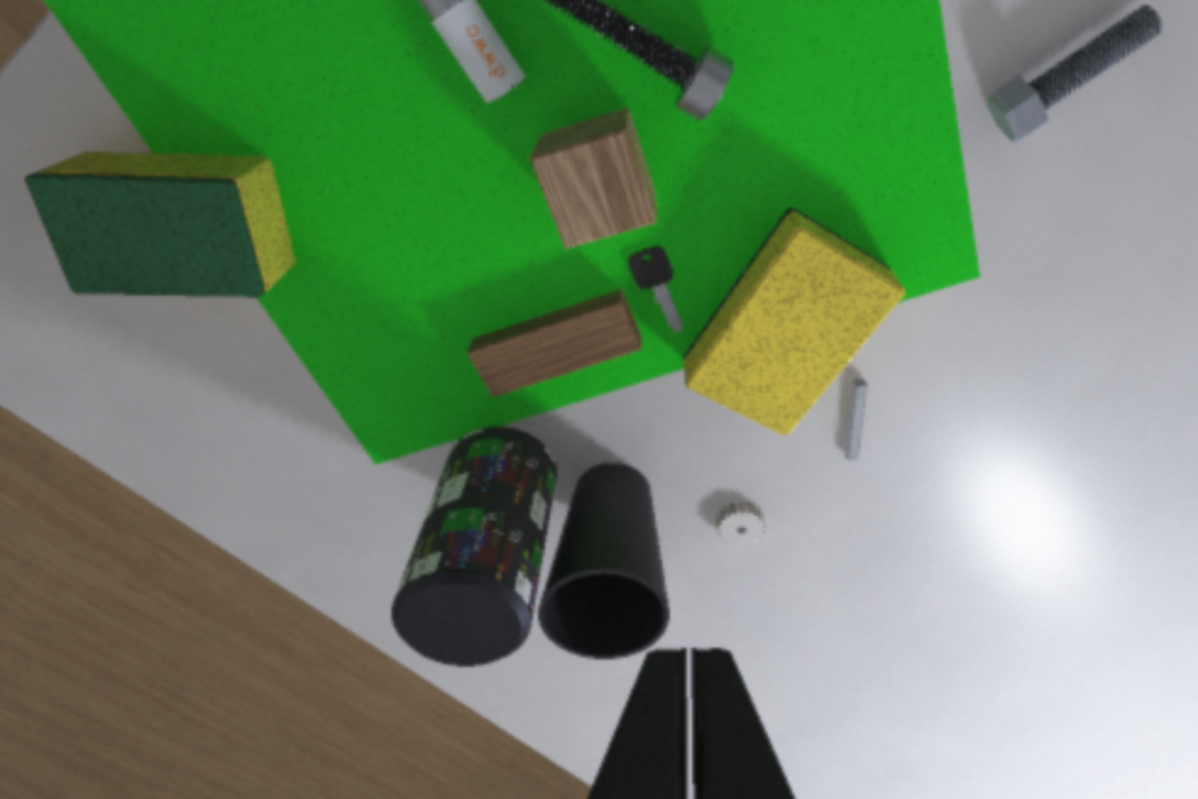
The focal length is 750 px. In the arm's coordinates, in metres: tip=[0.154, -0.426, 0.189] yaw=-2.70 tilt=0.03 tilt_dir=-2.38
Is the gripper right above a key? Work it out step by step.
Key: at (656, 279)
Where the gripper would land: (666, 178)
Error right in the picture ~ -0.006 m
Error up in the picture ~ -0.053 m
Picture right, in the arm's axes = (cos(yaw), sin(yaw)) = (cos(-2.70), sin(-2.70)) = (-0.904, -0.427)
Picture up, in the arm's axes = (-sin(yaw), cos(yaw)) = (0.427, -0.904)
Move = error right * picture right + error up * picture up = -0.006 * (-0.904, -0.427) + (-0.053) * (0.427, -0.904) = (-0.017, 0.050) m
Target = tip + move = (0.154, -0.426) + (-0.017, 0.050) = (0.137, -0.376) m
Length of the move = sqrt((-0.017)**2 + 0.050**2) = 0.053 m
Lined up (within 0.02 m)? 0.053 >= 0.02, so no
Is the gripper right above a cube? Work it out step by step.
Cube: at (595, 179)
Where the gripper would land: (666, 178)
Error right in the picture ~ -0.031 m
Error up in the picture ~ 0.014 m
Picture right, in the arm's axes = (cos(yaw), sin(yaw)) = (cos(-2.70), sin(-2.70)) = (-0.904, -0.427)
Picture up, in the arm's axes = (-sin(yaw), cos(yaw)) = (0.427, -0.904)
Move = error right * picture right + error up * picture up = -0.031 * (-0.904, -0.427) + 0.014 * (0.427, -0.904) = (0.034, 0.001) m
Target = tip + move = (0.154, -0.426) + (0.034, 0.001) = (0.188, -0.425) m
Length of the move = sqrt(0.034**2 + 0.001**2) = 0.034 m
Lined up (within 0.02 m)? 0.034 >= 0.02, so no
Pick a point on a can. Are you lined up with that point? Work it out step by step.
Can: at (480, 550)
Where the gripper would land: (666, 178)
Error right in the picture ~ -0.092 m
Error up in the picture ~ -0.147 m
Picture right, in the arm's axes = (cos(yaw), sin(yaw)) = (cos(-2.70), sin(-2.70)) = (-0.904, -0.427)
Picture up, in the arm's axes = (-sin(yaw), cos(yaw)) = (0.427, -0.904)
Move = error right * picture right + error up * picture up = -0.092 * (-0.904, -0.427) + (-0.147) * (0.427, -0.904) = (0.020, 0.172) m
Target = tip + move = (0.154, -0.426) + (0.020, 0.172) = (0.174, -0.254) m
Length of the move = sqrt(0.020**2 + 0.172**2) = 0.173 m
Lined up (within 0.02 m)? 0.173 >= 0.02, so no
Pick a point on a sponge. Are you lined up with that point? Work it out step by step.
Sponge: at (790, 323)
Where the gripper would land: (666, 178)
Error right in the picture ~ 0.062 m
Error up in the picture ~ -0.067 m
Picture right, in the arm's axes = (cos(yaw), sin(yaw)) = (cos(-2.70), sin(-2.70)) = (-0.904, -0.427)
Picture up, in the arm's axes = (-sin(yaw), cos(yaw)) = (0.427, -0.904)
Move = error right * picture right + error up * picture up = 0.062 * (-0.904, -0.427) + (-0.067) * (0.427, -0.904) = (-0.085, 0.034) m
Target = tip + move = (0.154, -0.426) + (-0.085, 0.034) = (0.069, -0.392) m
Length of the move = sqrt((-0.085)**2 + 0.034**2) = 0.092 m
Lined up (within 0.02 m)? 0.092 >= 0.02, so no
